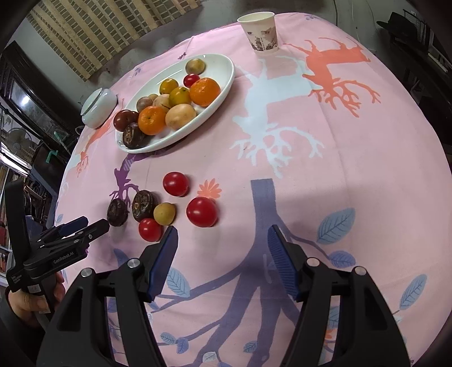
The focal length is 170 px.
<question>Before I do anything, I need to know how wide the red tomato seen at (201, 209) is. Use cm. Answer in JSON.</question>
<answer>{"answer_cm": 3.2}</answer>
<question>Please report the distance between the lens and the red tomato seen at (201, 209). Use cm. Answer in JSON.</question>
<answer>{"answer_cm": 16.9}</answer>
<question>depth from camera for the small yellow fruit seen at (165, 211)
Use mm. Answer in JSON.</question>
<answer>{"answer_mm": 191}</answer>
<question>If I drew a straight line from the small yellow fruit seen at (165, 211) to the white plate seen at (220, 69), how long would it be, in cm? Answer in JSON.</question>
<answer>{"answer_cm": 26.7}</answer>
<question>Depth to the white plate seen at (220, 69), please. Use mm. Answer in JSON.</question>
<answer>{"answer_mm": 275}</answer>
